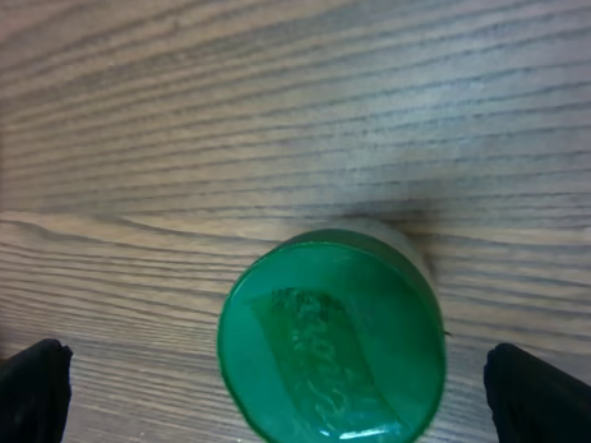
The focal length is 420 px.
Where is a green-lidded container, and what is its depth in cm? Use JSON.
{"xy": [333, 342], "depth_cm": 11.4}
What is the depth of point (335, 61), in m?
0.192
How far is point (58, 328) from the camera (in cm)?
24.6
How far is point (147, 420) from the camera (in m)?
0.233
